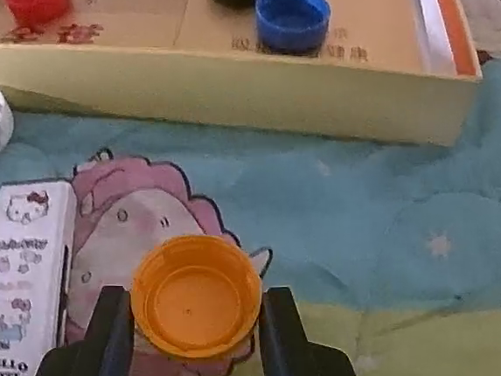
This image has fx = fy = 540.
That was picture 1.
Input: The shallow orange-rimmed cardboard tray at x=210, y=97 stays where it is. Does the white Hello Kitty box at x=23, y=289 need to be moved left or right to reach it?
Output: right
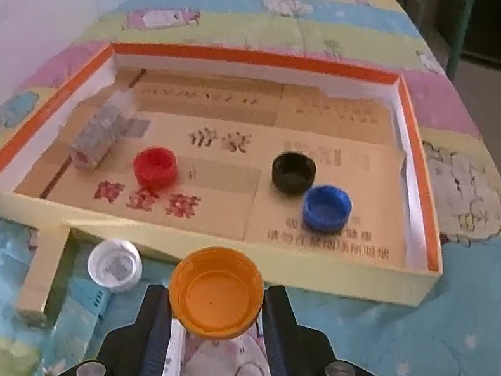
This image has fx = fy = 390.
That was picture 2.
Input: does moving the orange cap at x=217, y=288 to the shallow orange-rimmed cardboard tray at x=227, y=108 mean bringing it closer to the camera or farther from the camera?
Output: farther
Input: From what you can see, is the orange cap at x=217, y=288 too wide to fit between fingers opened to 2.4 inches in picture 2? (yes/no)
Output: no
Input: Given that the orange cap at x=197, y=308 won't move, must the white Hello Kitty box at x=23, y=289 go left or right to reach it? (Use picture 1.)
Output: right
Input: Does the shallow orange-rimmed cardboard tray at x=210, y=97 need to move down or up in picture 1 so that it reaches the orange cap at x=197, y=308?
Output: down
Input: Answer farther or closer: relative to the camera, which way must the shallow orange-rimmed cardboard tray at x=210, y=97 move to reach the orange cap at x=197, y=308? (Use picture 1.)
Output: closer
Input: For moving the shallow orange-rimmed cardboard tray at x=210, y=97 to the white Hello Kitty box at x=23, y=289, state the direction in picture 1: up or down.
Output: down
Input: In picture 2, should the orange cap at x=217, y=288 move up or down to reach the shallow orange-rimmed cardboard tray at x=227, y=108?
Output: up
